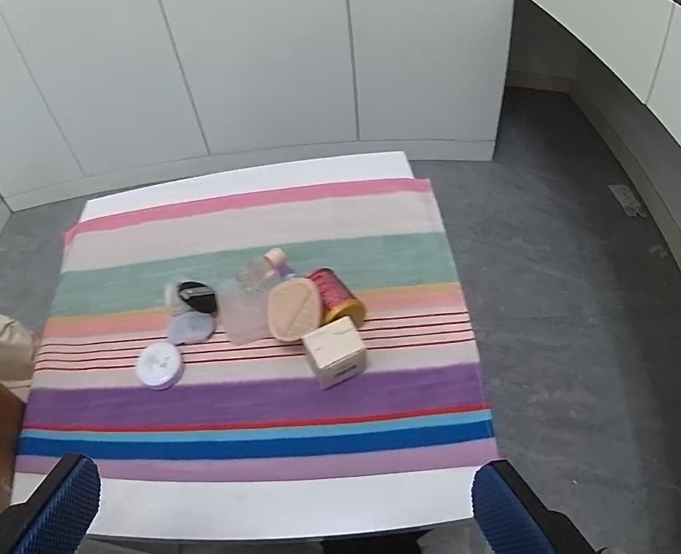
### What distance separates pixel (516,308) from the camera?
106.6 cm

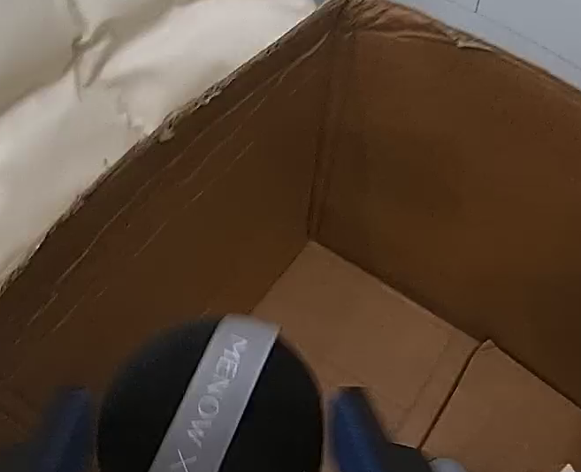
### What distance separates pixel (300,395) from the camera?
11.9 cm

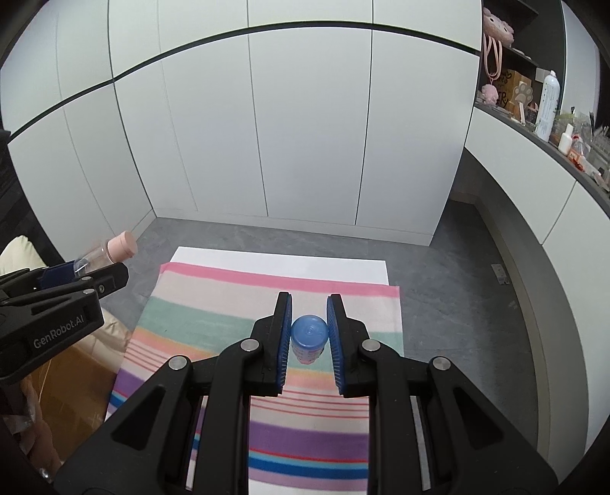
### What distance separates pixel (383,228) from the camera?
118.9 cm

